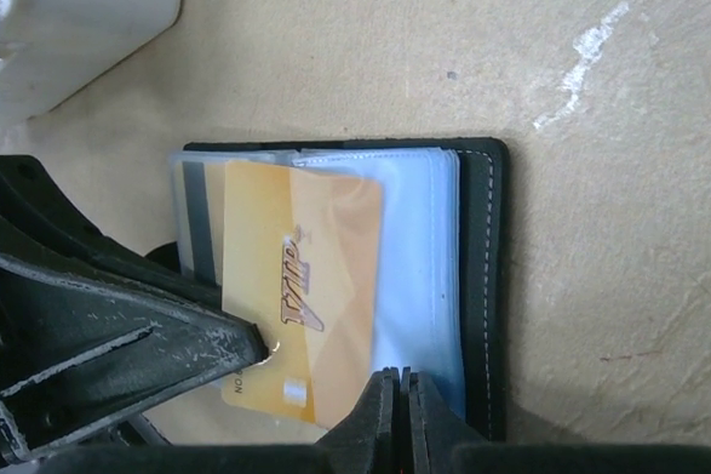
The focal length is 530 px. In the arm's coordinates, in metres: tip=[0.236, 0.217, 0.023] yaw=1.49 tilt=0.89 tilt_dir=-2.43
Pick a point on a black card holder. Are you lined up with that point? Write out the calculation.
Black card holder: pixel (485, 159)
Going straight down, the gripper lands at: (408, 360)
Offset right in the image ≈ 0.022 m
Offset up in the image ≈ 0.056 m
Image right, in the arm's axes = (cos(yaw), sin(yaw)) = (cos(1.49), sin(1.49)) = (0.081, 0.997)
Image up, in the arm's axes = (-sin(yaw), cos(yaw)) = (-0.997, 0.081)
Move = offset right × image right + offset up × image up = 0.022 × (0.081, 0.997) + 0.056 × (-0.997, 0.081) = (-0.054, 0.026) m
Goal = tip + move = (0.236, 0.217) + (-0.054, 0.026) = (0.182, 0.243) m
Length of the move = √((-0.054)² + 0.026²) = 0.060 m
Lined up (within 0.02 m)? 0.060 ≥ 0.02, so no
